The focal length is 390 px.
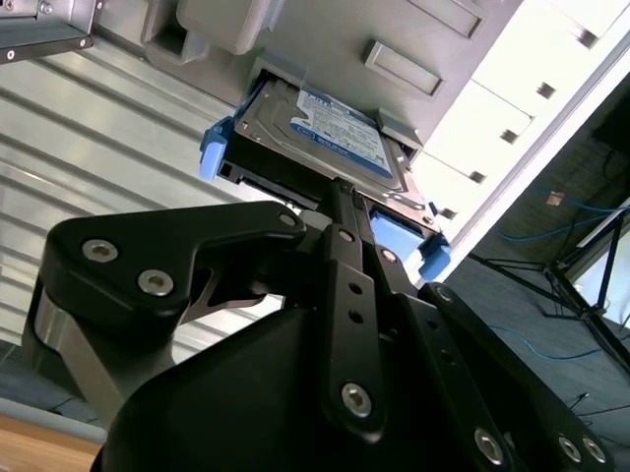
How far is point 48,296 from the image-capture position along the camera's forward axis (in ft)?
0.246

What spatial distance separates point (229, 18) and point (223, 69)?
150 mm

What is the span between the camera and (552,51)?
275mm

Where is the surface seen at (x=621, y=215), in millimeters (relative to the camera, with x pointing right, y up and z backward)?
(798, 47, -1000)

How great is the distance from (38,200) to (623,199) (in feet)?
4.833

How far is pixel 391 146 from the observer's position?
0.830ft

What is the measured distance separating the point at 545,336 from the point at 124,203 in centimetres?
160.9

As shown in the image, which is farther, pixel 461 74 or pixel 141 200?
pixel 141 200

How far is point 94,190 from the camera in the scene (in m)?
0.343

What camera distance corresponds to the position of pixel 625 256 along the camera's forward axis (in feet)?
3.838

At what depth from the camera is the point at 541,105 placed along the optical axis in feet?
0.967

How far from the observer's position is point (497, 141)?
310 mm

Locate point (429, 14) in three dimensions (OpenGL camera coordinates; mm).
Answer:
(76, 145, -255)

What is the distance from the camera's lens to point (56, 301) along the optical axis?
2.92 inches

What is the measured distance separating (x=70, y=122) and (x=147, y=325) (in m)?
0.313

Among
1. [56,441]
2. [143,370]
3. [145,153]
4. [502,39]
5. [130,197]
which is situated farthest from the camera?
[56,441]

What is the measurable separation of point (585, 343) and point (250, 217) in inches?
70.98

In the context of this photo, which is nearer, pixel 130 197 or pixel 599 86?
pixel 599 86

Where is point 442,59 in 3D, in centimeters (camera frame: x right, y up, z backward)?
(9.0, 12.3, -27.2)

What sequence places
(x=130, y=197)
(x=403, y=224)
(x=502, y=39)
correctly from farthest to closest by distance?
(x=130, y=197) > (x=502, y=39) > (x=403, y=224)

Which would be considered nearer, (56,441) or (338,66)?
(338,66)

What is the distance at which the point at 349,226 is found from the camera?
0.131m

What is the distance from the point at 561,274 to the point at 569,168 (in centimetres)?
32.0
